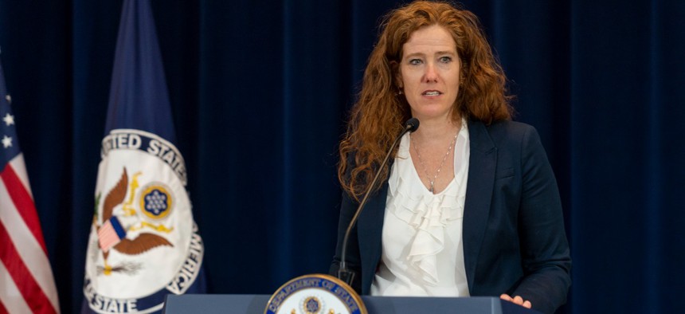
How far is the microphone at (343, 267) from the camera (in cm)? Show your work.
Edge pixels: (407, 119), (340, 280)
Actual span parallel to the image plane ≈ 31.8 cm
Span in the image = √((407 - 340)² + (280 - 119)²) = 174 px
Focal length ≈ 3240 px
Distance = focal length · actual span / span in the image = 3240 · 31.8 / 174 = 592.1 cm
